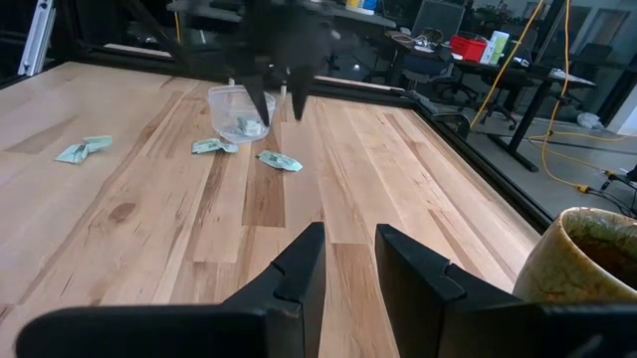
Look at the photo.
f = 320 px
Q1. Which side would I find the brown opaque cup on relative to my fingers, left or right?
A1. right

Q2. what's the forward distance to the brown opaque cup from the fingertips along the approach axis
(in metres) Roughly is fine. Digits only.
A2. 0.05

